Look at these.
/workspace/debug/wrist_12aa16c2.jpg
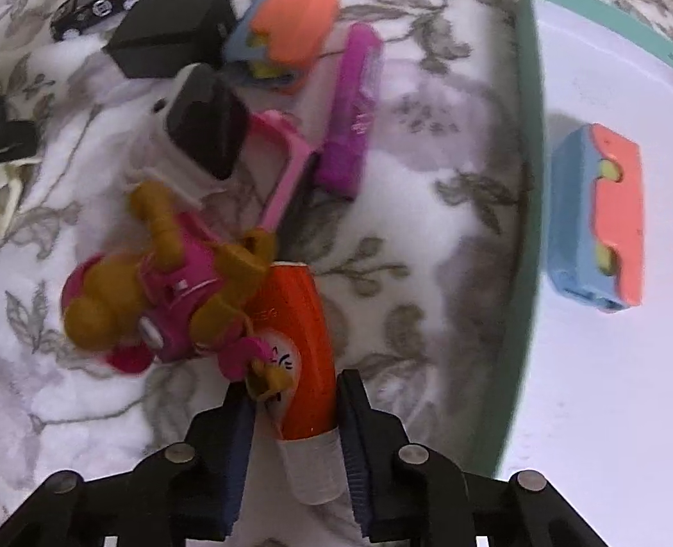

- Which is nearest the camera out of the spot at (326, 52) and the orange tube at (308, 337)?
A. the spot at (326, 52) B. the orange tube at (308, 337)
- B
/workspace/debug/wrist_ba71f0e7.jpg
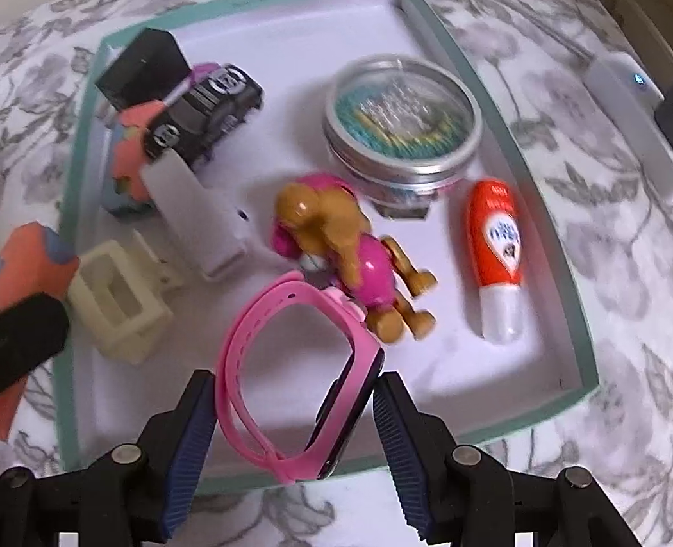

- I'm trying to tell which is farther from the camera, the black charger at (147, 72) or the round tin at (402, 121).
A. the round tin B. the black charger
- B
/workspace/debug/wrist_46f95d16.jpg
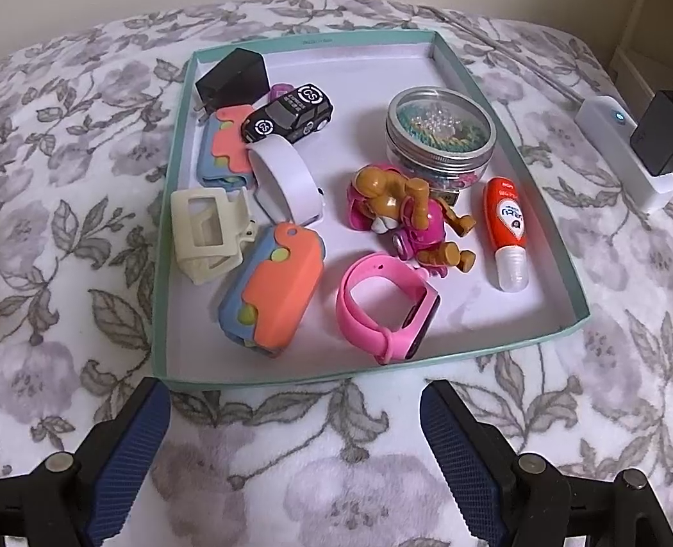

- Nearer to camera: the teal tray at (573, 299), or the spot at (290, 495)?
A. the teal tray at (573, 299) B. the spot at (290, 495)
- B
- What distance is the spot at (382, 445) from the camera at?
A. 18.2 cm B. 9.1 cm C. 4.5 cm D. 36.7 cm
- A
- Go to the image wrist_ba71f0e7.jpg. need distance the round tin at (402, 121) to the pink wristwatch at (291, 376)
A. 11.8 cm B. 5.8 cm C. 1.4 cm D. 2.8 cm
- A
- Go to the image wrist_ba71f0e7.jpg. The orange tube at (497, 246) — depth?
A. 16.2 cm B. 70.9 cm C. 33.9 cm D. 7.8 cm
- A
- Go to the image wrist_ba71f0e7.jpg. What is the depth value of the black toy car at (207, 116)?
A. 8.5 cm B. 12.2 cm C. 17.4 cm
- C
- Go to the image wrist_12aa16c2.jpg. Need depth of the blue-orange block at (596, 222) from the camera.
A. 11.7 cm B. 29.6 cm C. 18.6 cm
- A
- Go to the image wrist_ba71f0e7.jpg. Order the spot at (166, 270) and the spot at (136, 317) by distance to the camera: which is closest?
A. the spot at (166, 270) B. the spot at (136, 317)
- B
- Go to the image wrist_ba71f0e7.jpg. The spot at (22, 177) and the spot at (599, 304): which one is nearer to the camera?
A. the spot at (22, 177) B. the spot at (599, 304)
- B
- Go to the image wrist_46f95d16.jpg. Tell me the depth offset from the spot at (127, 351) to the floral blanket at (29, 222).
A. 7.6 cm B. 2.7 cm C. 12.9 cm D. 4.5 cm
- D
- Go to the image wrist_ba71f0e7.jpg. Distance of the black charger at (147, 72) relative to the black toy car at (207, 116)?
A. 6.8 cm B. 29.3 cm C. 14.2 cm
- A
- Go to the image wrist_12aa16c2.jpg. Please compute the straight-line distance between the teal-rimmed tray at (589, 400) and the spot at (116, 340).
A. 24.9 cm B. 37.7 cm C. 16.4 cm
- C
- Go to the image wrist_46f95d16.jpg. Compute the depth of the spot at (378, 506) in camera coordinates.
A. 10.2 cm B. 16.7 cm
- B
